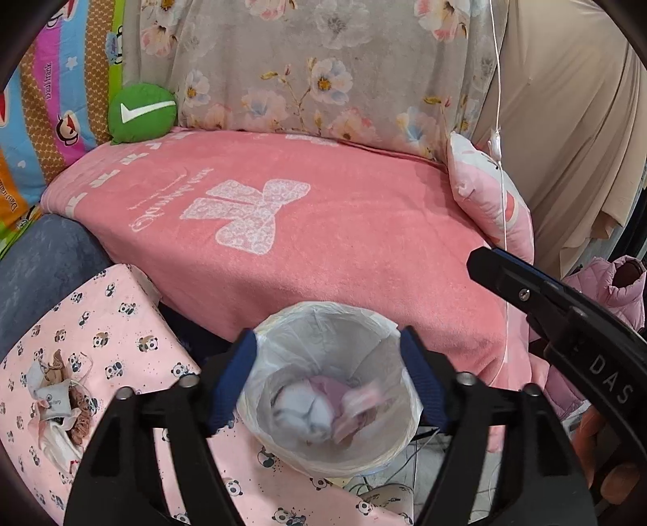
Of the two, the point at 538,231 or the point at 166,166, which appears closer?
the point at 166,166

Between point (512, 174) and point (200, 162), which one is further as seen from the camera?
point (512, 174)

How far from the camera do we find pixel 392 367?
0.349m

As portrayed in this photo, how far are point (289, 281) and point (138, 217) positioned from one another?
0.364 meters

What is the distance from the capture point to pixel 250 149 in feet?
2.294

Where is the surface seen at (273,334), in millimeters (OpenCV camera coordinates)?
(-78, 97, 337)

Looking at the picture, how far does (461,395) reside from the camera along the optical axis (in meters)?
0.069

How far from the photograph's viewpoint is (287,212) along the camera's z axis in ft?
1.583

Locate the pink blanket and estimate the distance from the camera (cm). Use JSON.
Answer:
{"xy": [303, 226], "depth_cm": 45.7}

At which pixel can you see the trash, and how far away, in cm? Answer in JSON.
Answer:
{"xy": [323, 400], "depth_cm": 42.6}

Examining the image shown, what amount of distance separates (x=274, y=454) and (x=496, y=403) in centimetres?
24.2

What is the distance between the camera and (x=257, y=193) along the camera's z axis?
51.6cm

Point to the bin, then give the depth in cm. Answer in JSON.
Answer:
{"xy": [329, 323], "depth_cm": 38.6}

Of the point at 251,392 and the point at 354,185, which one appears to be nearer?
the point at 251,392

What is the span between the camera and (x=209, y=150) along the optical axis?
67.8cm

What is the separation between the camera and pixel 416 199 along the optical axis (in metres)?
0.596

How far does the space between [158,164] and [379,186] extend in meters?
0.663

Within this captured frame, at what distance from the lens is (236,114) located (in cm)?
81.6

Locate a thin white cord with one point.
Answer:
(503, 210)

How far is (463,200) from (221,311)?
58.0cm

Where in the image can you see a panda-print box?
(101, 323)

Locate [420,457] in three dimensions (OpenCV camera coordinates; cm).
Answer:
(37.8, 79.8, 75.4)
